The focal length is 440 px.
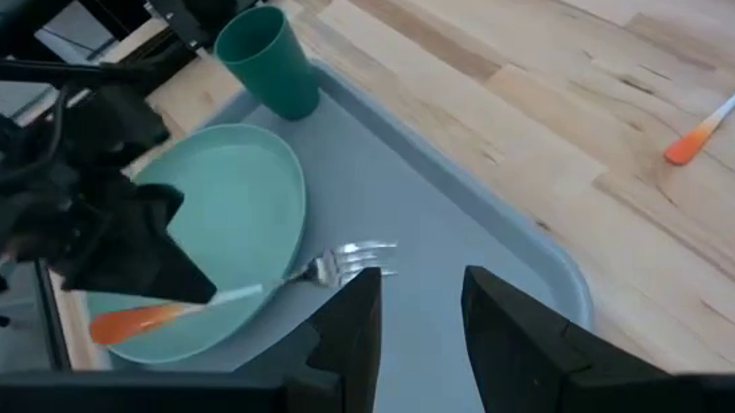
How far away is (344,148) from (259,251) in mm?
135

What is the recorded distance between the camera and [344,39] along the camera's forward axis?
1.786ft

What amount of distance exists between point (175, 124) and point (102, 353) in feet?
0.981

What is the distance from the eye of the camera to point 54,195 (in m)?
0.216

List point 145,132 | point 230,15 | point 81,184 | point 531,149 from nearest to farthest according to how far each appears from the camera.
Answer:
point 81,184 < point 145,132 < point 531,149 < point 230,15

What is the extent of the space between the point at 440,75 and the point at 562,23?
5.23 inches

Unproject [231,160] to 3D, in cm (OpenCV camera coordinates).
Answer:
(-15.3, -5.2, 49.5)

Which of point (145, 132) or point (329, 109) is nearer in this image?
point (145, 132)

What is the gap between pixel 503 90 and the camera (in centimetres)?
42.2

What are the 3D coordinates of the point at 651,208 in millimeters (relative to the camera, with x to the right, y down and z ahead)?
(216, 1, 321)

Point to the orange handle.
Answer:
[136, 319]

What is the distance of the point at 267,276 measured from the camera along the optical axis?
403mm

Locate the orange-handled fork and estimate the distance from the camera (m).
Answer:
(299, 275), 0.398 m

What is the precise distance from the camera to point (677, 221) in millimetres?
310

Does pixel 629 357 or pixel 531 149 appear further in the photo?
pixel 531 149

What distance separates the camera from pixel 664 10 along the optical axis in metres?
0.401

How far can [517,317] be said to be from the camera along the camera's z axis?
75mm

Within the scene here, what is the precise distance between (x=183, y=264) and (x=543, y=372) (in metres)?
0.264

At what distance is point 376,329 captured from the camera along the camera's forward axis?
89 millimetres
